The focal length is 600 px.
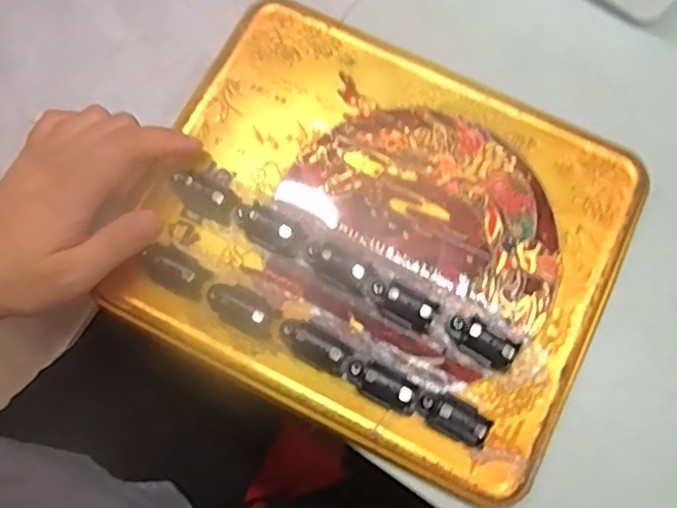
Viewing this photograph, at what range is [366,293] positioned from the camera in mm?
293

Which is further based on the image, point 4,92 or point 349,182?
point 4,92

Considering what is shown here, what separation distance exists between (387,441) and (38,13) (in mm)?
311

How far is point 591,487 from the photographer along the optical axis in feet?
0.912

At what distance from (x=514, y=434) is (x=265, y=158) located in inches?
7.27

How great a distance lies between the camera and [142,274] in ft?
0.974

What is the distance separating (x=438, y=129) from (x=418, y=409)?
144mm

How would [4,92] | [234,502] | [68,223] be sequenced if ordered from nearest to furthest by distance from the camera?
[68,223]
[4,92]
[234,502]

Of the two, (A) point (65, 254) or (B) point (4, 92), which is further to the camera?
(B) point (4, 92)

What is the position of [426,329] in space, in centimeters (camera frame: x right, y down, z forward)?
(4.3, 3.7, 28.9)

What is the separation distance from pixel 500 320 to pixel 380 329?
59mm

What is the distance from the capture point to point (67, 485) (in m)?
0.399

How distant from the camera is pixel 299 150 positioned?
31.5cm

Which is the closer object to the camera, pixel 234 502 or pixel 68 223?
pixel 68 223

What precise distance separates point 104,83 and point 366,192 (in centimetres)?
16.5

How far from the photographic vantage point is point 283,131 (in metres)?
0.317

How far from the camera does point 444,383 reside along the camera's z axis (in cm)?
28.4

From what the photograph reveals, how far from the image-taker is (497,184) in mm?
303

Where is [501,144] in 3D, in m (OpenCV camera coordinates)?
(0.086, -0.058, 0.308)

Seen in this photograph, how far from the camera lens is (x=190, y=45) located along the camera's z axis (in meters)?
0.345

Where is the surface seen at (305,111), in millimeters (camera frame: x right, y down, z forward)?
(-17, -77, 319)

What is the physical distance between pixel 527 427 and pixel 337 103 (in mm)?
190

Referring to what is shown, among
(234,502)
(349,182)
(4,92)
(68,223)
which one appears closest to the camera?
(68,223)
